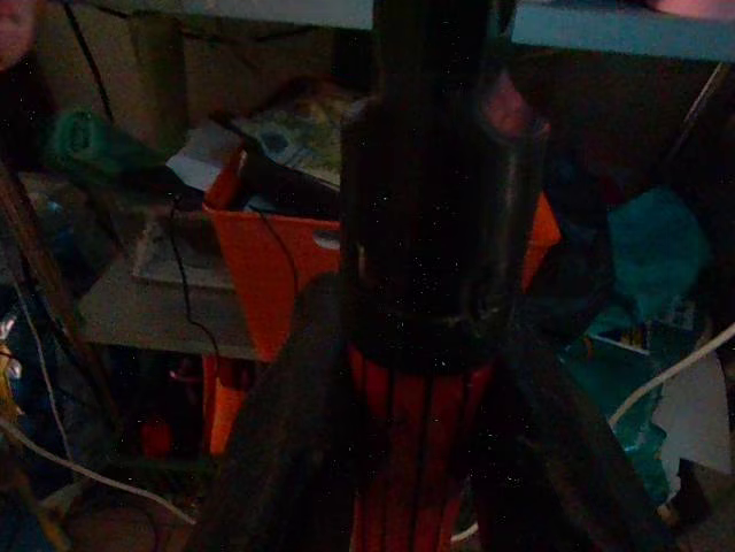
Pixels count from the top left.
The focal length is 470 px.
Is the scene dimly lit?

Yes, it is quite dark

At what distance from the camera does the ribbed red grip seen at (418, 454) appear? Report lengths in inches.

Around 2.7 inches

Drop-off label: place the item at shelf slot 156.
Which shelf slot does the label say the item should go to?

Slot 156

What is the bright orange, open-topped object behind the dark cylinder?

An orange bin or basket

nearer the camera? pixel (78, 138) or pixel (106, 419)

Pixel (78, 138)

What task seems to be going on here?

Gripping a red ribbed object

